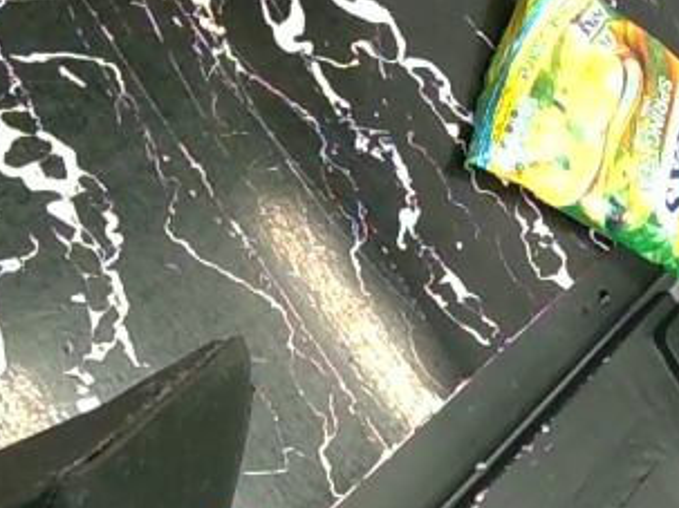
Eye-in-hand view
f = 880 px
the spot at pixel <505, 3> depth value	47 cm
the spot at pixel <317, 175> distance from viewpoint	40 cm
the spot at pixel <509, 403> range from camera	42 cm
